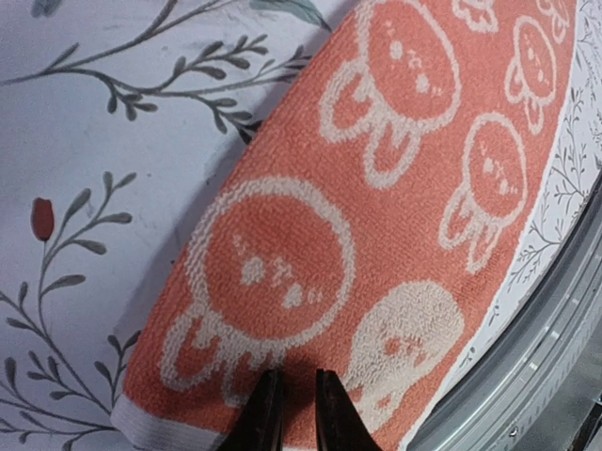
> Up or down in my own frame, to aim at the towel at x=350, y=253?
up
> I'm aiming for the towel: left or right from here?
right
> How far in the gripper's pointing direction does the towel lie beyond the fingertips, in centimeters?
1.8
